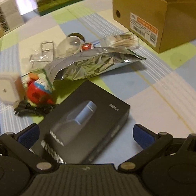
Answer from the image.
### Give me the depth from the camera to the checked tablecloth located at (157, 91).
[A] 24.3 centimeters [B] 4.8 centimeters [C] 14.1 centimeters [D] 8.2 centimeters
[A]

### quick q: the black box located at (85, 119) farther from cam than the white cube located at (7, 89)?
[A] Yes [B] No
[B]

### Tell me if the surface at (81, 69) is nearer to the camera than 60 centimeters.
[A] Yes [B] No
[A]

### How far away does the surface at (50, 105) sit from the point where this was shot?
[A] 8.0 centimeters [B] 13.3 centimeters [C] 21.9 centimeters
[C]

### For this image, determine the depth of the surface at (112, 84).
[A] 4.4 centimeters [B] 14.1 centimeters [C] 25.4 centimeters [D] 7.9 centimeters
[C]

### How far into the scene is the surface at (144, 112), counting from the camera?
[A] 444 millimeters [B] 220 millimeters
[B]

